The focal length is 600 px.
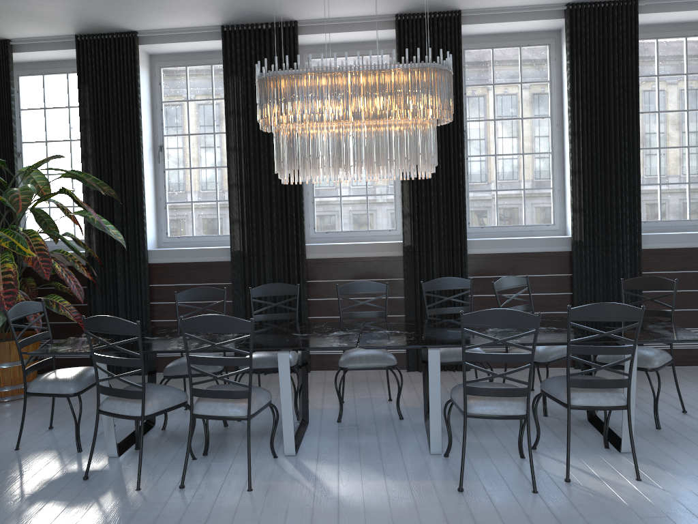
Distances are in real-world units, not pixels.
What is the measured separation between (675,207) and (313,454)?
427 cm

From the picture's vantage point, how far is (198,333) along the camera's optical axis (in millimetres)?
4097

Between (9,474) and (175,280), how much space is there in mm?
2543

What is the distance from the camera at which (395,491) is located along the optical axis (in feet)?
10.4

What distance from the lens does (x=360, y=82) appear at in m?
3.68

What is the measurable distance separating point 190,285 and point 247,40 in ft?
7.86

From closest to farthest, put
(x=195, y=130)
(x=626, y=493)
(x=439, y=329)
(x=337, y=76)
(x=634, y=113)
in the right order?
(x=626, y=493)
(x=337, y=76)
(x=439, y=329)
(x=634, y=113)
(x=195, y=130)

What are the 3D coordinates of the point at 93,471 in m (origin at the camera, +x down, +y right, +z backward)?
(1.38, -1.52, -3.58)

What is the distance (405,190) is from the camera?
18.4 ft

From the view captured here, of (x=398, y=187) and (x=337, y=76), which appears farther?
(x=398, y=187)

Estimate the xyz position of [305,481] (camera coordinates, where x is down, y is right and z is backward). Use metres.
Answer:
(1.34, -0.24, -3.33)

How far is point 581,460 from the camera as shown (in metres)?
3.48

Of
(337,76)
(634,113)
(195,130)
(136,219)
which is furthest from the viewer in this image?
(195,130)

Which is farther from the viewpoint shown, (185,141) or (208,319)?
(185,141)

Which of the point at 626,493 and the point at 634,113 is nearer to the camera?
the point at 626,493

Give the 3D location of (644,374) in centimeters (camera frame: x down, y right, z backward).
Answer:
(119, 258, -527)

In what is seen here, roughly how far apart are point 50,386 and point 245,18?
11.5 feet

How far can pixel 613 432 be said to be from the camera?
376 centimetres

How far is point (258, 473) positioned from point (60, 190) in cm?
301

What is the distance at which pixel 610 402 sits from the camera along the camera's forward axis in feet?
10.6

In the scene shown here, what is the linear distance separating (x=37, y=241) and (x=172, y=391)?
6.98ft

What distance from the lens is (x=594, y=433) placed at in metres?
3.90

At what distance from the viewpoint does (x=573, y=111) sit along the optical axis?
17.9 ft
